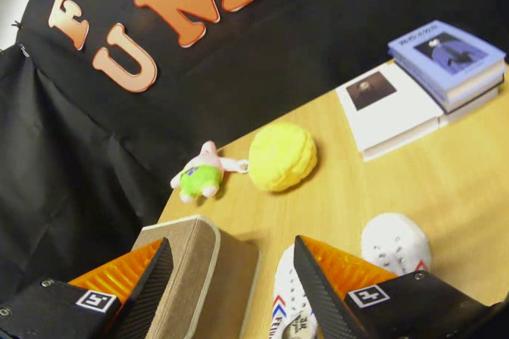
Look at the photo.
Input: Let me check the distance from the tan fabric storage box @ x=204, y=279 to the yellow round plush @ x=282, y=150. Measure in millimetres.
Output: Roughly 293 millimetres
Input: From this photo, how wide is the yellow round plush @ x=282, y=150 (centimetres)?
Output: Roughly 13.9 centimetres
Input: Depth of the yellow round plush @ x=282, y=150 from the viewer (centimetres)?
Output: Roughly 45.0 centimetres
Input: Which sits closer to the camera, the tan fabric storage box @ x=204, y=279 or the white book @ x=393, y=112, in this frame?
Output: The tan fabric storage box
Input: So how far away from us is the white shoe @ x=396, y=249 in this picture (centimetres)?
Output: Roughly 21.7 centimetres
